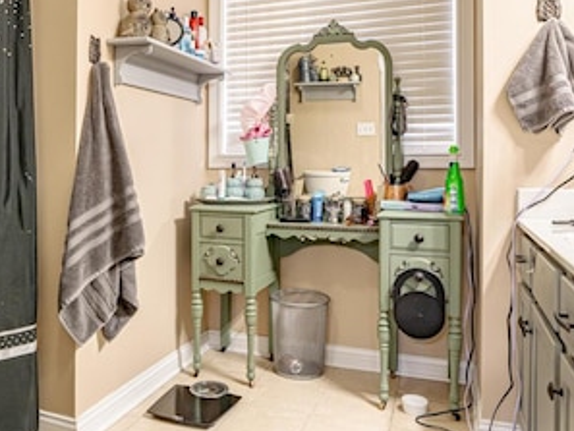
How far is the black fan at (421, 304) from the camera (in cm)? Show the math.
Endpoints: (418, 267), (418, 339)
Physical size: about 30.5 cm
Apparent size = 339 - 267 = 72 px
Focal length: about 560 px
Depth = focal length * physical size / apparent size = 560 * 30.5 / 72 = 237.2 cm
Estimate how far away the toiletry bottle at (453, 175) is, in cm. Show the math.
Endpoints: (451, 144), (454, 213)
Physical size: about 29.6 cm
Apparent size = sqrt((454 - 451)^2 + (213 - 144)^2) = 69 px
Depth = focal length * physical size / apparent size = 560 * 29.6 / 69 = 240.2 cm
